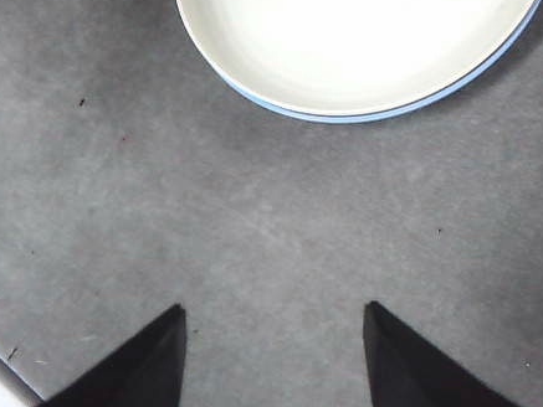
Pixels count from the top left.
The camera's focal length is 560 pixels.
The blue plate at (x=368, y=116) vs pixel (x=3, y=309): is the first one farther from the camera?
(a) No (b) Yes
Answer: a
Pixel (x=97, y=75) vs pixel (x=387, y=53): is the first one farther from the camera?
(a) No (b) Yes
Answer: b
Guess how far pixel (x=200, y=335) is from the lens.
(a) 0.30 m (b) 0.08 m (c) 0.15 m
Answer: a
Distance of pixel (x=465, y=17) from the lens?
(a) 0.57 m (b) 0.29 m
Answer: b
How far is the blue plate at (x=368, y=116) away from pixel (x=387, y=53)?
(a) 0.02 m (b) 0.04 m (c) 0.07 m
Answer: b
